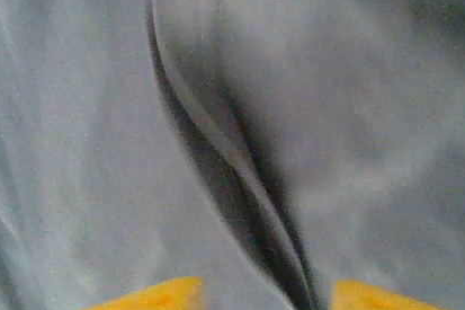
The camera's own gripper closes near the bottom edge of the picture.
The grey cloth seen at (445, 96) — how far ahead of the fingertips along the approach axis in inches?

2.0

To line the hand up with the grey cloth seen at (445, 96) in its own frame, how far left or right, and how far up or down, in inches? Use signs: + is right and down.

(+2.0, -1.1)

